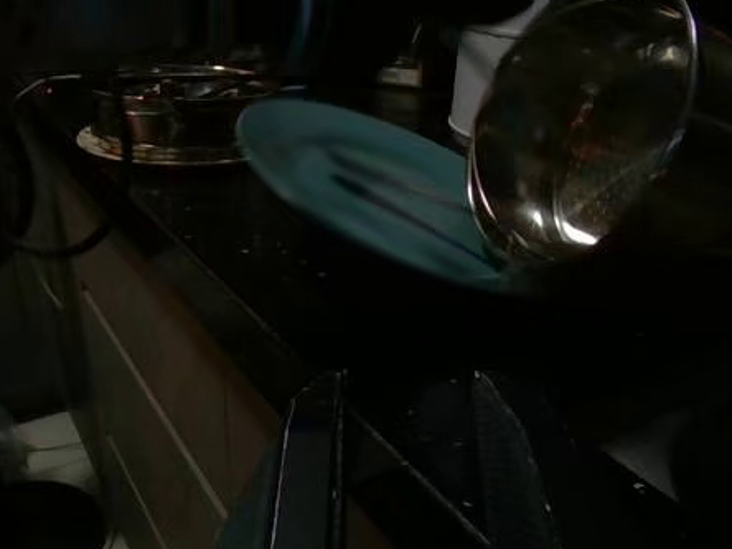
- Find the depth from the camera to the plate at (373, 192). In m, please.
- 0.370 m from the camera.
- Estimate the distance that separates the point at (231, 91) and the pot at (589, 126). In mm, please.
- ~338 mm
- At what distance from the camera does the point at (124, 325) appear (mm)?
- About 709 mm from the camera.
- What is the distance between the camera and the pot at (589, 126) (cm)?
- Somewhere near 32.4 cm.
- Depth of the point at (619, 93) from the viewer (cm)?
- Around 31.3 cm.
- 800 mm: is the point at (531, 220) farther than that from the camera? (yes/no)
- no
